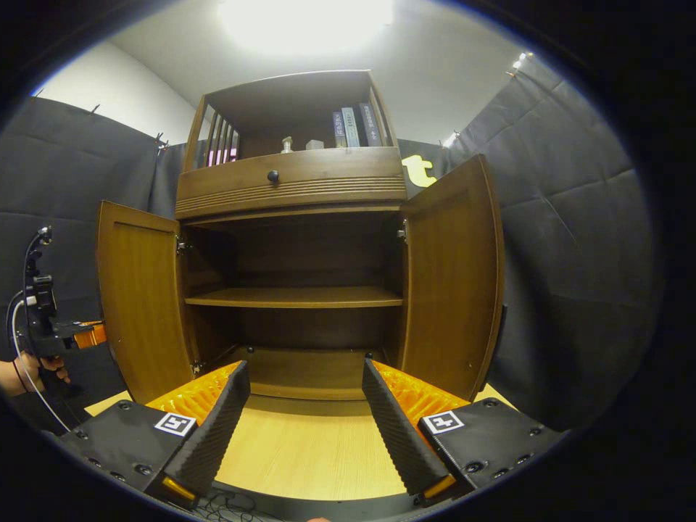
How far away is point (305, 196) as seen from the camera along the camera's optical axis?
1.519 feet

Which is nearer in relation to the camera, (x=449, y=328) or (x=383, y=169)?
(x=449, y=328)

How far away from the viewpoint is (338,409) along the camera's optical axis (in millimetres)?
536

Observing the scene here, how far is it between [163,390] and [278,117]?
3.604 feet

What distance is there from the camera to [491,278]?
200 millimetres

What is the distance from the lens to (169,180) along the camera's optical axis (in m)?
0.94

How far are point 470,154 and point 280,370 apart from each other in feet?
4.78

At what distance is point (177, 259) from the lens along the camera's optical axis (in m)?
0.46

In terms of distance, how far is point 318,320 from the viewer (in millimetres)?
874

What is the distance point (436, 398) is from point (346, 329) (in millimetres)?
821

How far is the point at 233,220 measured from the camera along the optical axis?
468mm

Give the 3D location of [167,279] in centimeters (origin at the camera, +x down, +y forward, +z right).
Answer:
(4.8, 42.4, -42.0)

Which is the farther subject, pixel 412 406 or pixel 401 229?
pixel 401 229

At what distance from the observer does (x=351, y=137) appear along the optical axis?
0.60 metres

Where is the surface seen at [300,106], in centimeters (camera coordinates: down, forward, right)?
(-66.2, 68.1, -14.3)

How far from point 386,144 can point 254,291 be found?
1.997 ft

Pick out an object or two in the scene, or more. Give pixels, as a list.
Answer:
- table (304, 449)
- ceiling light (304, 18)

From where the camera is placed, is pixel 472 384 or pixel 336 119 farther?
pixel 336 119
